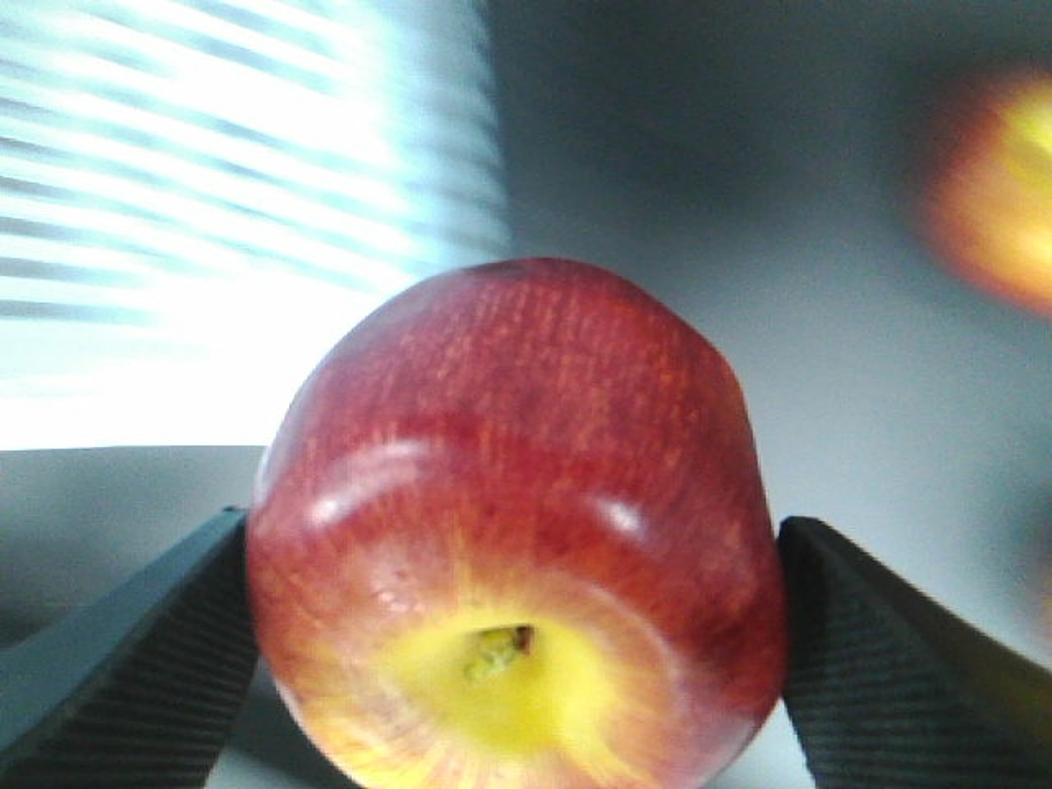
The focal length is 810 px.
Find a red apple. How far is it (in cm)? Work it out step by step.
Position in the image: (526, 428)
Opposite edges: (249, 524), (770, 524)
Span in pixels = 770 - 249 = 521 px
Real span ≈ 6.7 cm
Distance = focal length * real span / span in pixels = 810 * 6.7 / 521 = 10.4 cm
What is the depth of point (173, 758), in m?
0.091
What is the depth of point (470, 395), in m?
0.099
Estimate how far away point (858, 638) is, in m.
0.096
